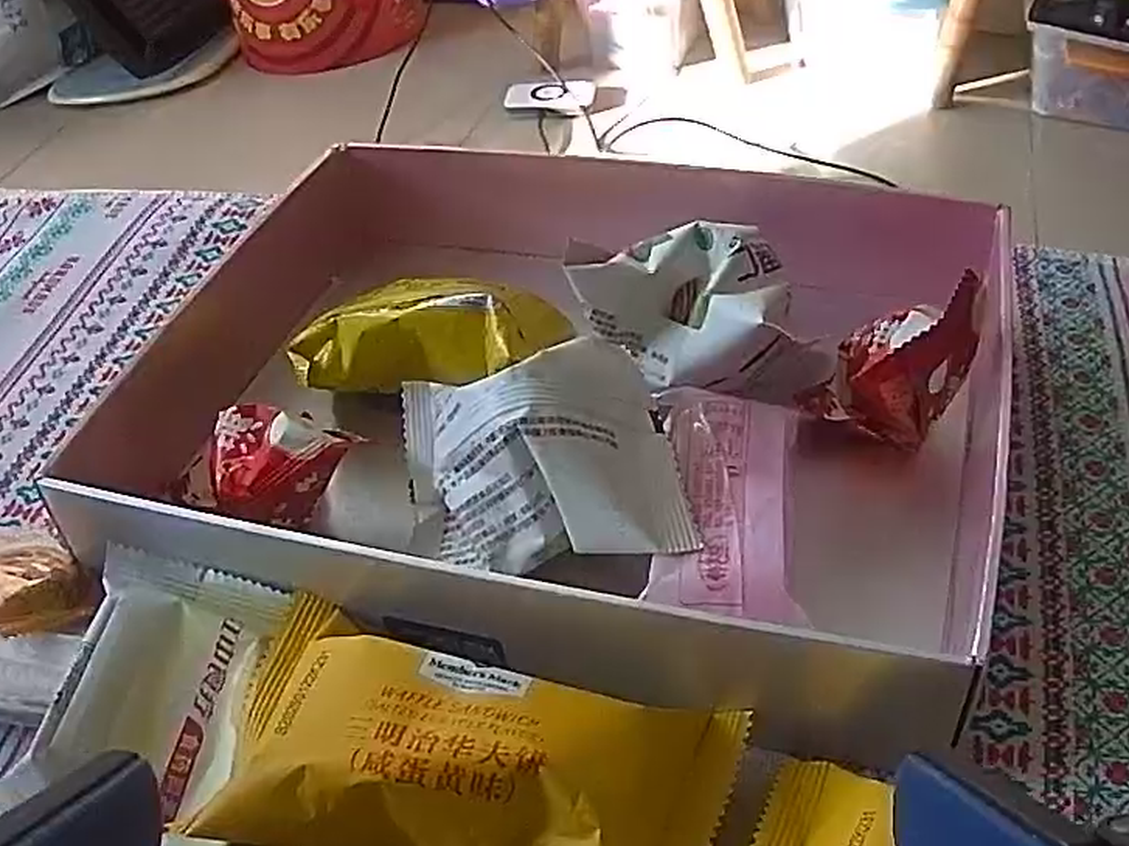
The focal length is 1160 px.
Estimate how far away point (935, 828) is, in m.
0.11
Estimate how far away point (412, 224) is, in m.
0.44
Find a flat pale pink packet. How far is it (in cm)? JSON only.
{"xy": [730, 523], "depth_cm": 28.7}
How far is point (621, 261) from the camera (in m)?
0.34
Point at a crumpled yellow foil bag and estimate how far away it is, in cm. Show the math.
Position in the image: (420, 337)
Opposite edges: (286, 352), (561, 312)
Size in pixels = √((561 - 286)² + (352 - 312)²) = 278 px
Real size ≈ 9.0 cm
Distance = focal length × real size / size in pixels = 1160 × 9.0 / 278 = 37.6 cm
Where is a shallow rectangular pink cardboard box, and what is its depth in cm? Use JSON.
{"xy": [994, 430], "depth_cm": 29.2}
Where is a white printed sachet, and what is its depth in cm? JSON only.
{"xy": [536, 454], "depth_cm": 28.7}
